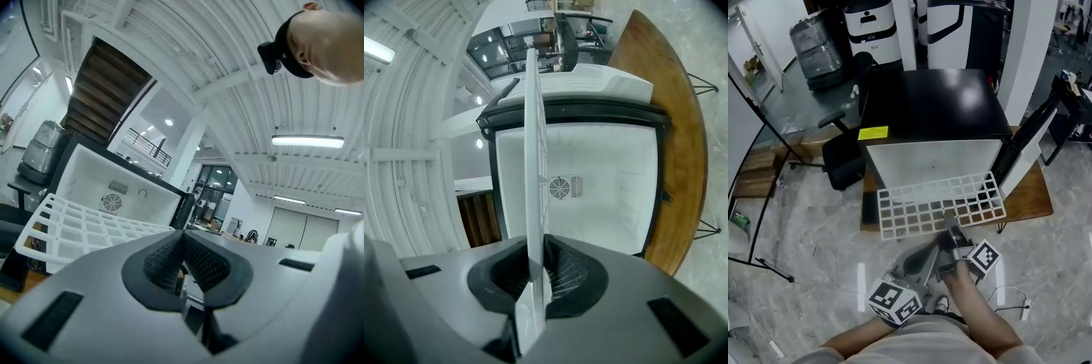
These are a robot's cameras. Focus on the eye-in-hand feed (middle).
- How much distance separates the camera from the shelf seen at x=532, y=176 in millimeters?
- I'd say 80 mm.
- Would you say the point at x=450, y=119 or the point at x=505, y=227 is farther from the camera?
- The point at x=450, y=119, by depth.
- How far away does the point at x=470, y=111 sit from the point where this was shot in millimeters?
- 1019 mm.
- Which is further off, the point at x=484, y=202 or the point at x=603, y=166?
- The point at x=484, y=202 is further.
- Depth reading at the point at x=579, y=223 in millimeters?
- It's 442 mm away.
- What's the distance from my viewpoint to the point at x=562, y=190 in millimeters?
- Roughly 438 mm.
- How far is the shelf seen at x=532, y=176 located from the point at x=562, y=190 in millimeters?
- Best guess: 369 mm.
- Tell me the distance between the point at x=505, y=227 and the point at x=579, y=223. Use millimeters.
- They're about 307 mm apart.
